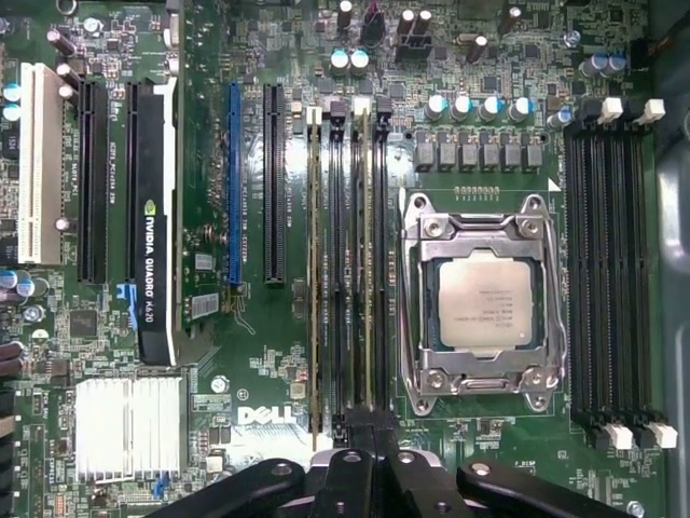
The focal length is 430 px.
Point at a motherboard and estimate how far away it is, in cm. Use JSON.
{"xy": [286, 215], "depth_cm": 19.8}
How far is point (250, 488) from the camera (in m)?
0.09
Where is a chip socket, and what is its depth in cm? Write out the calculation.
Position in the image: (485, 288)
Endpoints: (485, 250), (485, 356)
Size in the image = 356 - 250 = 106 px
Actual size ≈ 4.8 cm
Distance = focal length · actual size / size in the image = 430 · 4.8 / 106 = 19.5 cm
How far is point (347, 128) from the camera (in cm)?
19.7
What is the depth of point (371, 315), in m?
0.20
